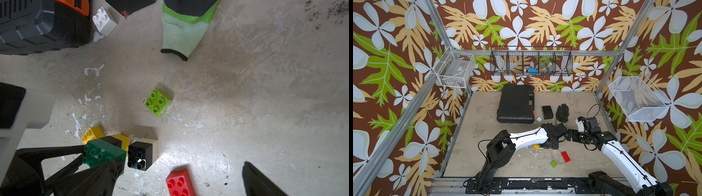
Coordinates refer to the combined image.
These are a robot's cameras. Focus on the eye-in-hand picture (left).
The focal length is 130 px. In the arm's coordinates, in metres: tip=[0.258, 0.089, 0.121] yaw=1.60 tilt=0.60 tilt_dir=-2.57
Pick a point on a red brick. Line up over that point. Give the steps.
Red brick: at (182, 191)
Where the gripper would land: (202, 133)
Offset right in the picture ≈ -0.026 m
Offset up in the picture ≈ -0.078 m
Picture right, in the arm's axes = (cos(yaw), sin(yaw)) = (cos(1.60), sin(1.60)) = (-0.029, 1.000)
Picture up, in the arm's axes = (-sin(yaw), cos(yaw)) = (-1.000, -0.029)
Move = offset right × picture right + offset up × picture up = -0.026 × (-0.029, 1.000) + (-0.078) × (-1.000, -0.029) = (0.079, -0.024) m
Target = tip + move = (0.258, 0.089) + (0.079, -0.024) = (0.337, 0.065) m
Length of the move = √(0.079² + (-0.024)²) = 0.083 m
Lined up before moving (within 0.02 m)? 0.083 ≥ 0.02, so no
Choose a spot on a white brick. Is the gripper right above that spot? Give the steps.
White brick: at (104, 20)
Where the gripper would land: (202, 133)
Offset right in the picture ≈ -0.176 m
Offset up in the picture ≈ 0.185 m
Picture right, in the arm's axes = (cos(yaw), sin(yaw)) = (cos(1.60), sin(1.60)) = (-0.029, 1.000)
Picture up, in the arm's axes = (-sin(yaw), cos(yaw)) = (-1.000, -0.029)
Move = offset right × picture right + offset up × picture up = -0.176 × (-0.029, 1.000) + 0.185 × (-1.000, -0.029) = (-0.180, -0.181) m
Target = tip + move = (0.258, 0.089) + (-0.180, -0.181) = (0.078, -0.092) m
Length of the move = √((-0.180)² + (-0.181)²) = 0.255 m
Lined up (within 0.02 m)? 0.255 ≥ 0.02, so no
